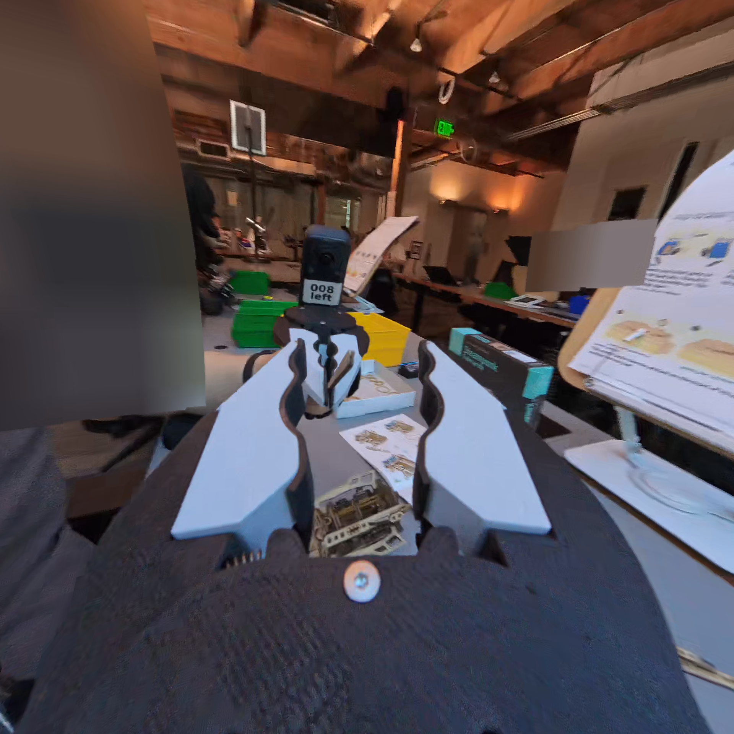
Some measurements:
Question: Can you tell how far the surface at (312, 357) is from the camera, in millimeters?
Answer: 241mm, roughly.

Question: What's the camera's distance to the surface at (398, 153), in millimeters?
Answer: About 4826mm from the camera.

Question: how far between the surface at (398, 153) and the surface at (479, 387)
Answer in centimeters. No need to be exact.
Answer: Estimated: 581cm.

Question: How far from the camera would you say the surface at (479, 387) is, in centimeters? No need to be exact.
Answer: About 10cm.

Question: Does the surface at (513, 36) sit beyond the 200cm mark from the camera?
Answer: Yes

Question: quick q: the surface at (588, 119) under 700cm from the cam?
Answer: Yes

